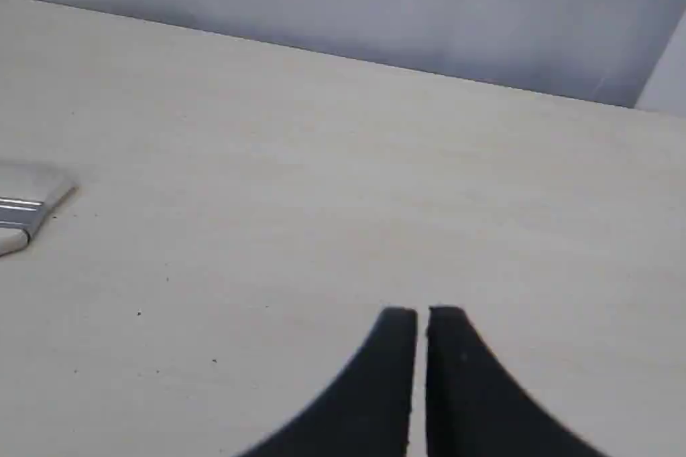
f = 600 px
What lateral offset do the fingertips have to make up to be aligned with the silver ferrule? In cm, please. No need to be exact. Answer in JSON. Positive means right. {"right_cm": -25}
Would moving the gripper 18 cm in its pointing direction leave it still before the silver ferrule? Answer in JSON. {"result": true}
